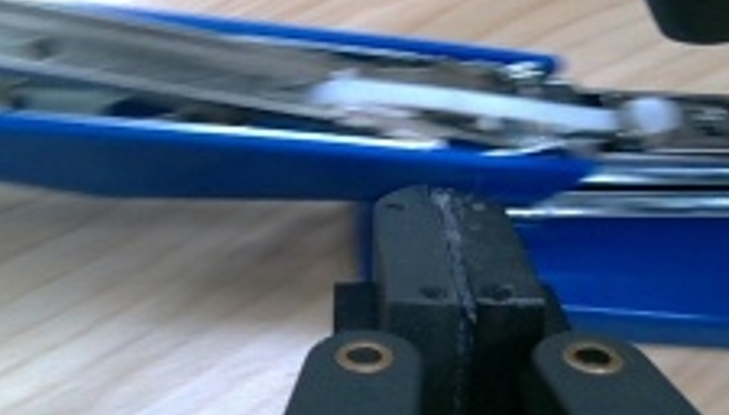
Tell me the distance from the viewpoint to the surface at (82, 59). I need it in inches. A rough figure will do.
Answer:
~4 inches
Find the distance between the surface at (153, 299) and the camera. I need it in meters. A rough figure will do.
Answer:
~0.12 meters
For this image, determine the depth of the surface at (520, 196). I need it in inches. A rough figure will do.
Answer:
~4 inches
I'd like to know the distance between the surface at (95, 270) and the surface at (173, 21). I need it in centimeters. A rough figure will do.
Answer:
~4 centimeters
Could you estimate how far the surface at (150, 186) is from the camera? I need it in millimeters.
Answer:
~106 millimeters
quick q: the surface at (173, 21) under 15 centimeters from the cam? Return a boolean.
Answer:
true
